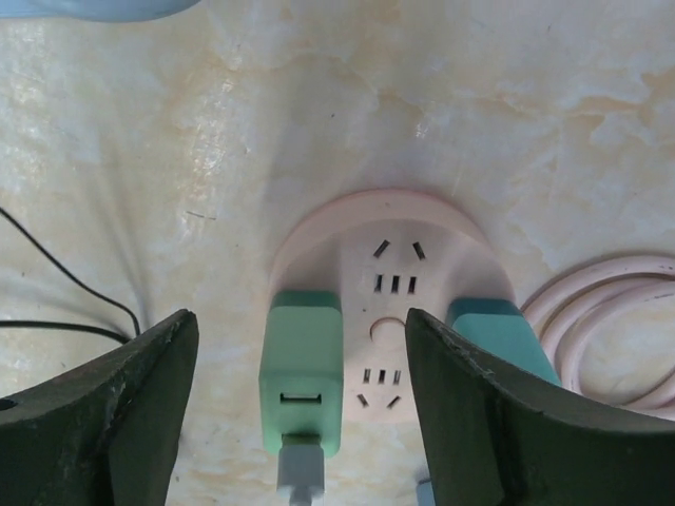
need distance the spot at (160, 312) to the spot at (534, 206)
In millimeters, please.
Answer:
173 millimeters
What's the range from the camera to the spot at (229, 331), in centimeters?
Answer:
21.8 centimeters
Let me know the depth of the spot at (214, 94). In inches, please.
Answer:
6.6 inches
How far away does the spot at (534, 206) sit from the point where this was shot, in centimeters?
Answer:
18.9 centimeters
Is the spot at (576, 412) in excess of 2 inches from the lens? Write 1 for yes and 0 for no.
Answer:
1
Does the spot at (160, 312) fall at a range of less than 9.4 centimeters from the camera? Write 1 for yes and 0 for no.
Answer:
0
